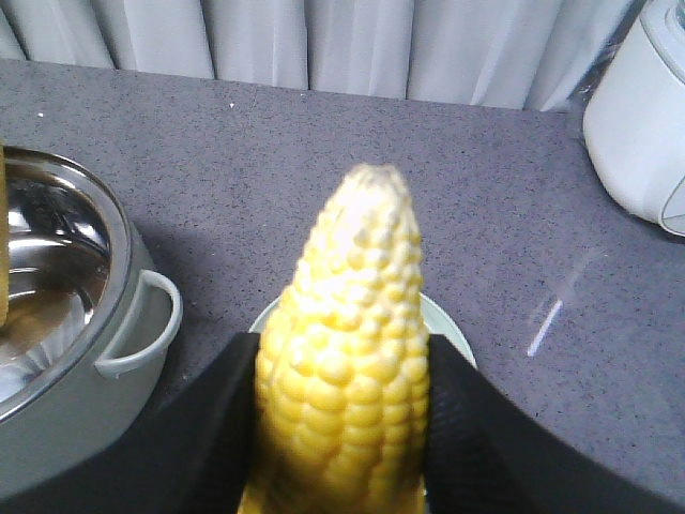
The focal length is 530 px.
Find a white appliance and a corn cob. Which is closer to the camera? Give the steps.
White appliance: at (639, 112), depth ≈ 52.4 cm
Corn cob: at (347, 321), depth ≈ 10.0 cm
Depths: 10.0 < 52.4
Closer to the camera: corn cob
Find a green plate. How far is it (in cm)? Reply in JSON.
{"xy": [442, 326], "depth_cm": 46.3}
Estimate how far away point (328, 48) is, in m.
0.67
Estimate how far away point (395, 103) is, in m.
0.69
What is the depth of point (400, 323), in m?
0.10
